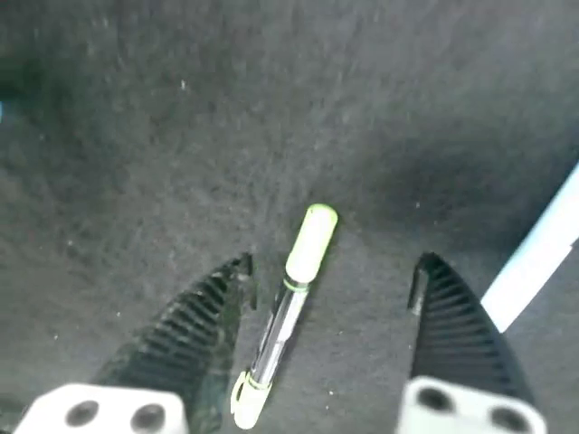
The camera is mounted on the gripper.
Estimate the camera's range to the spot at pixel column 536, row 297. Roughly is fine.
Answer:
It's roughly 5 inches from the lens.
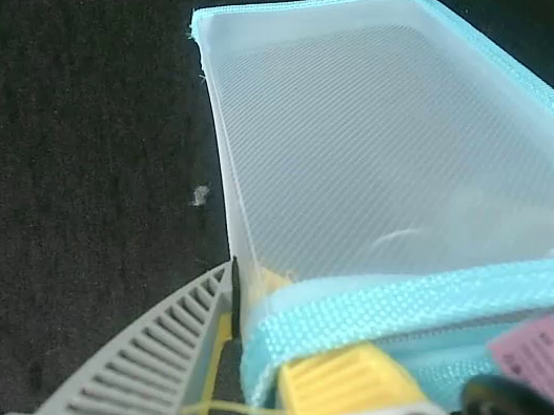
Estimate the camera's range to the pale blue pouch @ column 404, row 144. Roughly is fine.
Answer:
It's roughly 10 inches from the lens.
